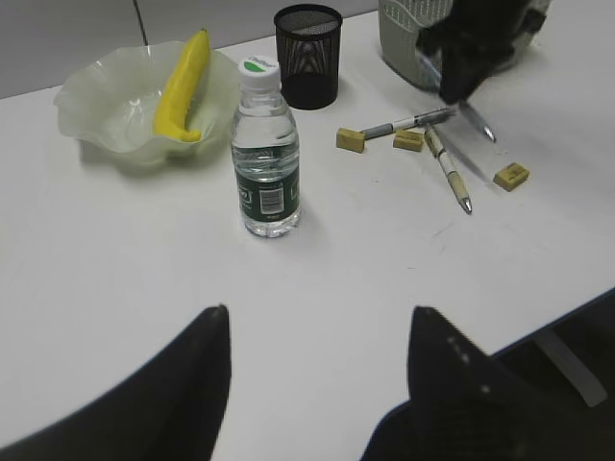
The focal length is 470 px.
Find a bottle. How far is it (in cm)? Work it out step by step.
Pixel: (265, 138)
Opposite edges: (231, 147), (298, 145)
Size in pixels = √((298 − 231)² + (147 − 145)²) = 67 px
Real size ≈ 5.5 cm
Depth = focal length × real size / size in pixels = 470 × 5.5 / 67 = 38.6 cm
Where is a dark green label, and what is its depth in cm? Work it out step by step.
Pixel: (267, 202)
Opposite edges: (239, 196), (299, 193)
Size in pixels = √((299 − 239)² + (196 − 193)²) = 60 px
Real size ≈ 5.4 cm
Depth = focal length × real size / size in pixels = 470 × 5.4 / 60 = 42.3 cm
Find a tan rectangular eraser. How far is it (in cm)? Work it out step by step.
Pixel: (351, 139)
Opposite edges: (336, 136), (363, 143)
Size in pixels = √((363 − 336)² + (143 − 136)²) = 28 px
Real size ≈ 3.2 cm
Depth = focal length × real size / size in pixels = 470 × 3.2 / 28 = 53.7 cm
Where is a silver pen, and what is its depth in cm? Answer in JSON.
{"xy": [432, 139], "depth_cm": 54.2}
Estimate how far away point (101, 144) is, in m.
0.505
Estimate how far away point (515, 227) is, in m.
0.464
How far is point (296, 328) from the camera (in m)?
0.390
